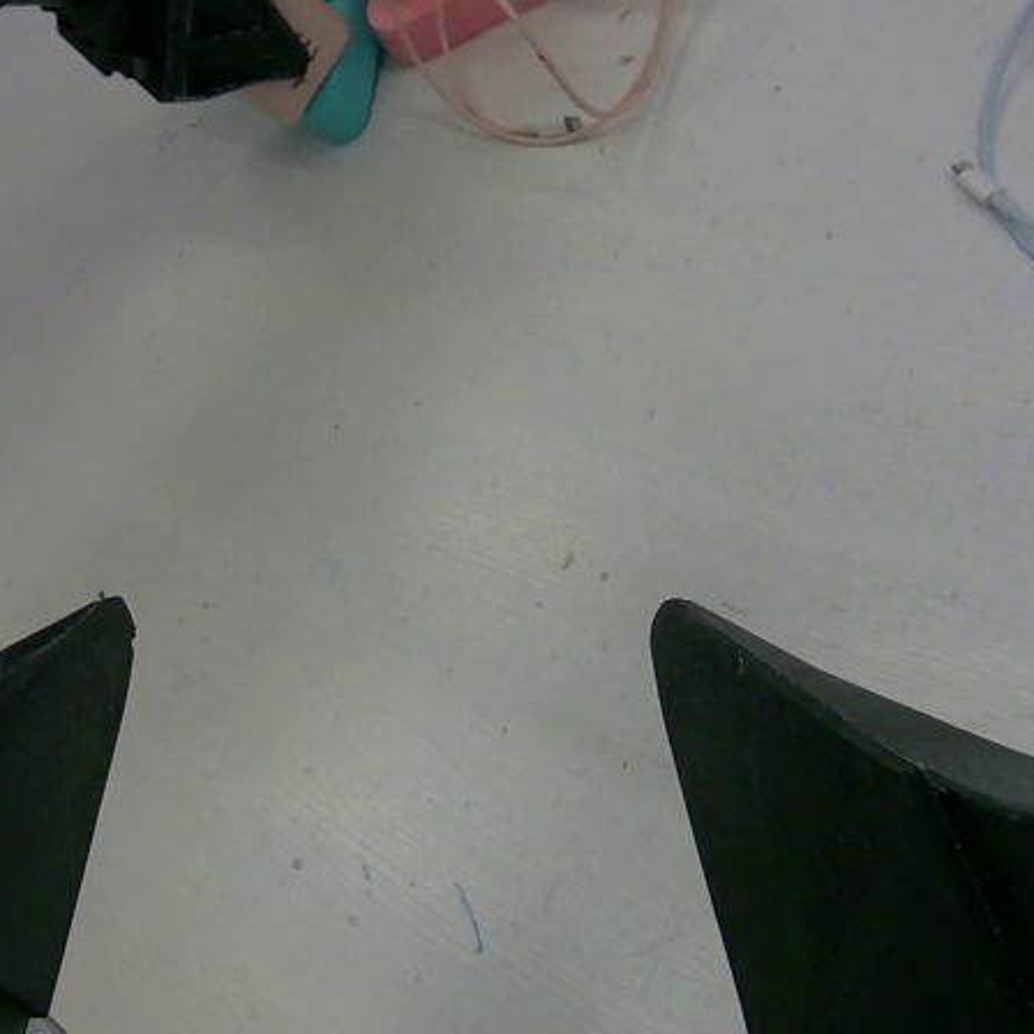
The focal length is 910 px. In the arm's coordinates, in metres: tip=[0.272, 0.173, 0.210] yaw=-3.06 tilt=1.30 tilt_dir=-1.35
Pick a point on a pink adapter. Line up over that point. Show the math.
Pink adapter: at (460, 3)
Spot straight below the gripper: (656, 760)
Offset right in the picture ≈ -0.044 m
Offset up in the picture ≈ 0.347 m
Picture right, in the arm's axes = (cos(yaw), sin(yaw)) = (cos(-3.06), sin(-3.06)) = (-0.997, -0.082)
Picture up, in the arm's axes = (-sin(yaw), cos(yaw)) = (0.082, -0.997)
Move = offset right × picture right + offset up × picture up = -0.044 × (-0.997, -0.082) + 0.347 × (0.082, -0.997) = (0.072, -0.342) m
Goal = tip + move = (0.272, 0.173) + (0.072, -0.342) = (0.344, -0.169) m
Distance to move = √(0.072² + (-0.342)²) = 0.349 m
Lined up to begin with (within 0.02 m)? 0.349 ≥ 0.02, so no
